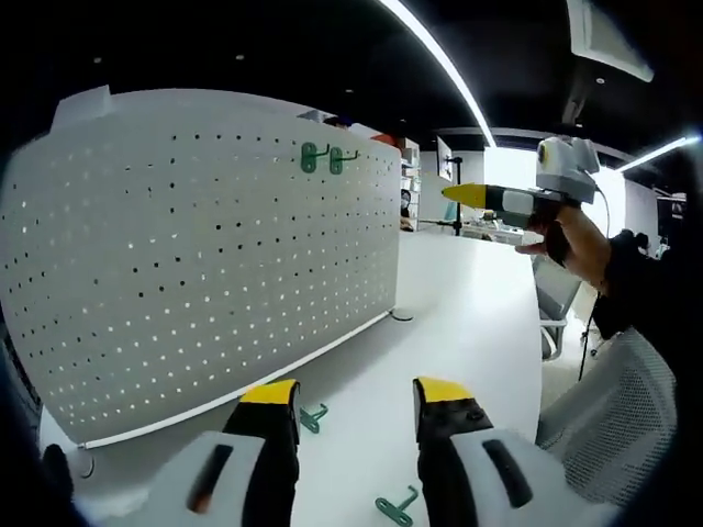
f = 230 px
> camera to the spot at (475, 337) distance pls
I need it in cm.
41.7
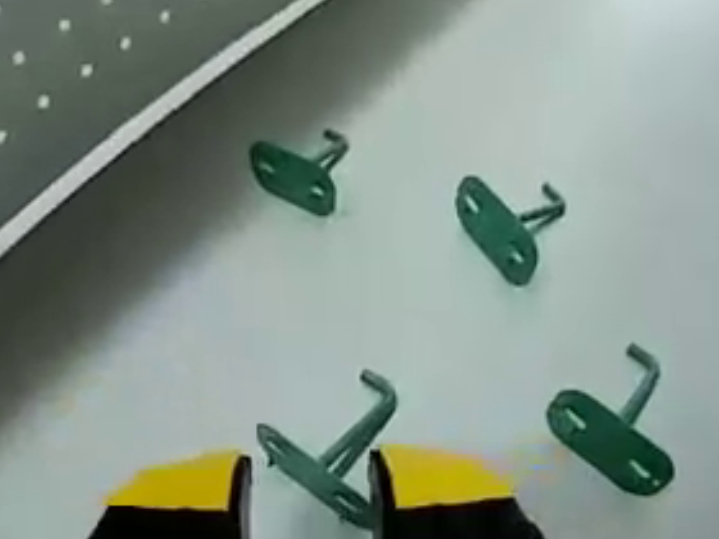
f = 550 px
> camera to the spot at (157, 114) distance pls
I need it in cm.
27.1
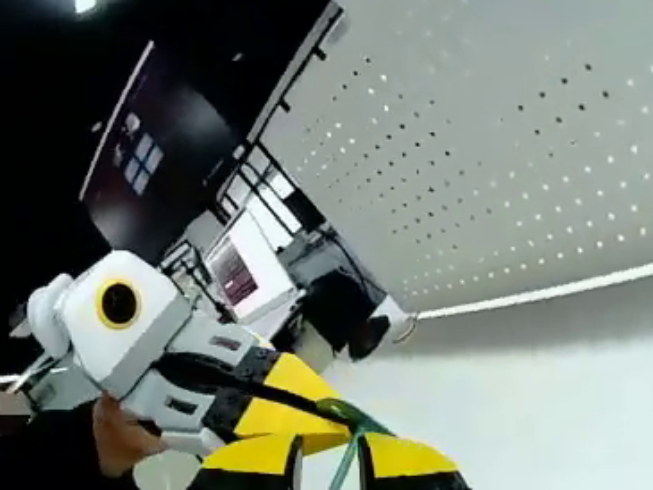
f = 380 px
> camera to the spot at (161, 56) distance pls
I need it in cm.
68.6
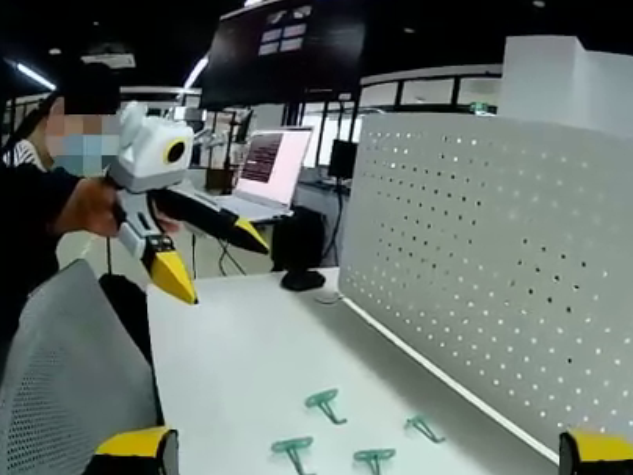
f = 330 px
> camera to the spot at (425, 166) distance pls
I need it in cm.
46.3
